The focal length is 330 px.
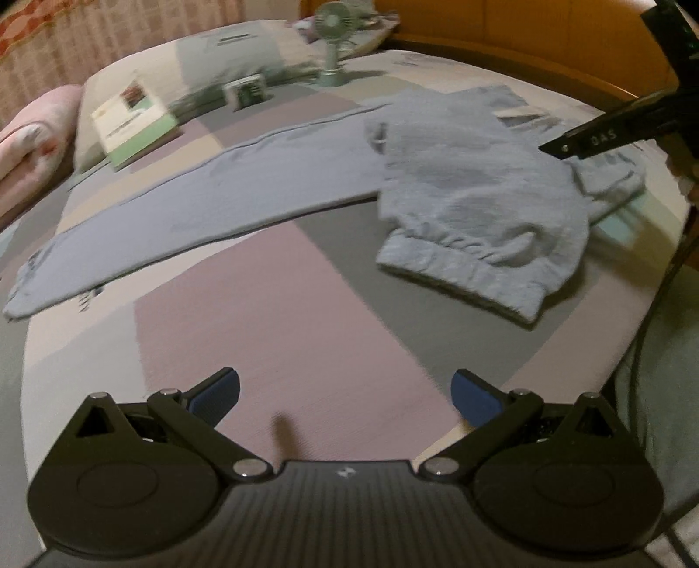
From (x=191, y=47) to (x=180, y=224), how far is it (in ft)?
2.053

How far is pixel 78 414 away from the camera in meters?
0.065

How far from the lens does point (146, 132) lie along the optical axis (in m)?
0.529

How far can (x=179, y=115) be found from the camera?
600mm

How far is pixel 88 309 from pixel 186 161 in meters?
0.293

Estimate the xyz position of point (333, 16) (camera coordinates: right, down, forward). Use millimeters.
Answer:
(-25, -594, 506)

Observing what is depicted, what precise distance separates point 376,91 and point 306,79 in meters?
0.212

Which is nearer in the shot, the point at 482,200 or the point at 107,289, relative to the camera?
the point at 482,200

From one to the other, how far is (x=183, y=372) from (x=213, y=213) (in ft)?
0.613

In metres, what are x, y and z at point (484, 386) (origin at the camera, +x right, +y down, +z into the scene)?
(0.052, 0.034, 0.111)

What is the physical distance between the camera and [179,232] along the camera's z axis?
1.023 feet

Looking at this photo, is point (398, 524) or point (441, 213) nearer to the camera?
point (398, 524)

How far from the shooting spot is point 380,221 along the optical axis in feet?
0.894

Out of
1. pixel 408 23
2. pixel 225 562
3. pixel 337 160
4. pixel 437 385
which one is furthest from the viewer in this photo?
pixel 408 23

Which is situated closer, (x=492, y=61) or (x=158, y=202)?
(x=158, y=202)

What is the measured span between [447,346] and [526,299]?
6.5cm

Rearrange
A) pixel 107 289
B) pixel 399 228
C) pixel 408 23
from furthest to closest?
pixel 408 23
pixel 107 289
pixel 399 228

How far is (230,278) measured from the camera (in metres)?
0.258

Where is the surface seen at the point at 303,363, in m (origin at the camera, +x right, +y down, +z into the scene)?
(-0.026, 0.043, 0.198)

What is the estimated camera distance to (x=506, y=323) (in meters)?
0.200

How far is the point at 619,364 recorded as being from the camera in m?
0.165

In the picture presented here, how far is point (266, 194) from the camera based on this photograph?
1.080 feet

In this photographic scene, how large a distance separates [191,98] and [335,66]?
33.7cm
